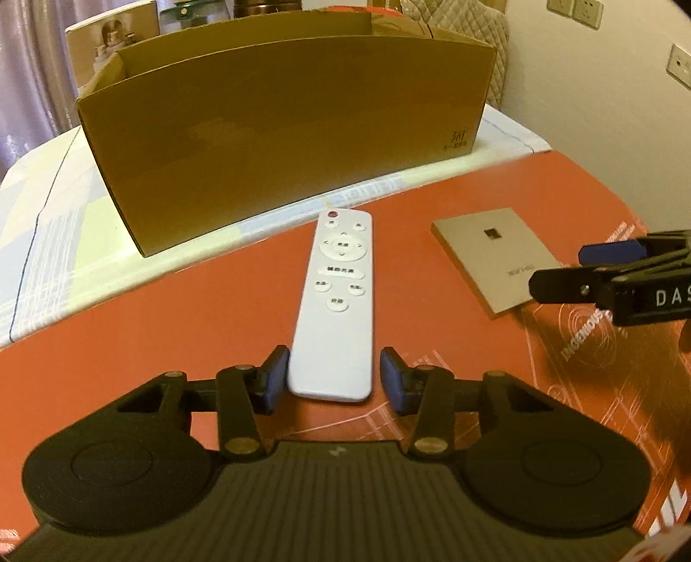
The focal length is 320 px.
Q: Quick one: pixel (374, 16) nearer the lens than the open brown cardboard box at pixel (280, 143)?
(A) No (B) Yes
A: A
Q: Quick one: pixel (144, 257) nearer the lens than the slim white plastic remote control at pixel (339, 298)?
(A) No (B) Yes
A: A
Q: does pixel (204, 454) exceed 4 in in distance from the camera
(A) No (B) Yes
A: A
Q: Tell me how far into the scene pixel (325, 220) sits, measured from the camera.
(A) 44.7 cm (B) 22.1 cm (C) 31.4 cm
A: B
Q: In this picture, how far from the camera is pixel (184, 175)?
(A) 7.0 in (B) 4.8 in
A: A
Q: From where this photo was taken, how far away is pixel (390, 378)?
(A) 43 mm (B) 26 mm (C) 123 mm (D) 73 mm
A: C
